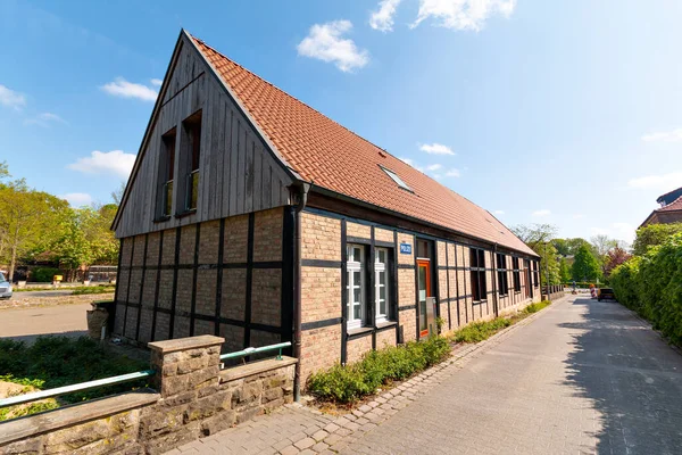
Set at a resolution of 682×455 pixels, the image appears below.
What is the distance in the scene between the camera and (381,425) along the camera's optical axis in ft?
13.1

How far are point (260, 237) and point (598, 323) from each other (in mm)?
15083

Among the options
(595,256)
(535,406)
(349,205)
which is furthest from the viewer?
(595,256)

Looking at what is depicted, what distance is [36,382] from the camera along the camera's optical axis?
5262 millimetres

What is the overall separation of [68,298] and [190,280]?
19943 mm

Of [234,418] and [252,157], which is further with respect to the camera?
[252,157]

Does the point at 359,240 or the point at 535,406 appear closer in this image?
the point at 535,406

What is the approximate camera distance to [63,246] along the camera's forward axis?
32.5 metres

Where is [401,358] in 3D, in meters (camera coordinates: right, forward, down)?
(1.15, 6.04, 2.49)

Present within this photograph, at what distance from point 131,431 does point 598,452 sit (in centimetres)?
477

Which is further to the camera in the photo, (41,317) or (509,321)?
(41,317)

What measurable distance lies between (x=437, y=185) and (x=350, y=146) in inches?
330

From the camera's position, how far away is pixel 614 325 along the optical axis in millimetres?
12734

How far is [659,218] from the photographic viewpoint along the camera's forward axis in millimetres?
36562

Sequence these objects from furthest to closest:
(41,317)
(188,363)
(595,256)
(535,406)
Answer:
1. (595,256)
2. (41,317)
3. (535,406)
4. (188,363)

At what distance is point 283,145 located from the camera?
589 cm

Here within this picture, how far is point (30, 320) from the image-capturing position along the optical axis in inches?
569

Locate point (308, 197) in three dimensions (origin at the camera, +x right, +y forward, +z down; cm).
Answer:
(-53, 518, -49)

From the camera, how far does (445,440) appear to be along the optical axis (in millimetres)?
3654

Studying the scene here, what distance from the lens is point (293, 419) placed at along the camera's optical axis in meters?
4.02

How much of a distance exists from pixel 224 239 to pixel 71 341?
5.47 m

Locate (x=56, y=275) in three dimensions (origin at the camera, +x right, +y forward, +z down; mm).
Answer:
(-28970, 32406, 4915)

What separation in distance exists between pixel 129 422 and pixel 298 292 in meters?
2.37
